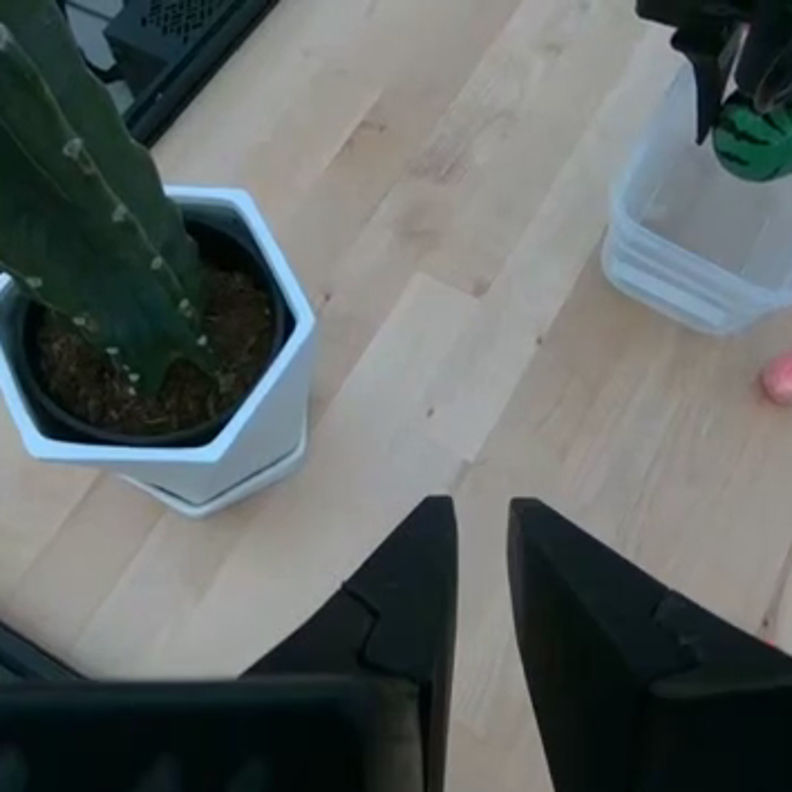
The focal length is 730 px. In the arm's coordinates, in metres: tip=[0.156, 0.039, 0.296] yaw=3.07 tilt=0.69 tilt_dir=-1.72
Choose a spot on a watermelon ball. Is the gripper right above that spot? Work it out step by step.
Watermelon ball: at (766, 142)
Going straight down, the gripper lands at: (409, 632)
Error right in the picture ≈ 0.199 m
Error up in the picture ≈ 0.262 m
Picture right, in the arm's axes = (cos(yaw), sin(yaw)) = (cos(3.07), sin(3.07)) = (-0.997, 0.072)
Picture up, in the arm's axes = (-sin(yaw), cos(yaw)) = (-0.072, -0.997)
Move = error right * picture right + error up * picture up = 0.199 * (-0.997, 0.072) + 0.262 * (-0.072, -0.997) = (-0.217, -0.247) m
Target = tip + move = (0.156, 0.039) + (-0.217, -0.247) = (-0.061, -0.208) m
Length of the move = sqrt((-0.217)^2 + (-0.247)^2) = 0.329 m
Lined up (within 0.02 m)? 0.329 >= 0.02, so no
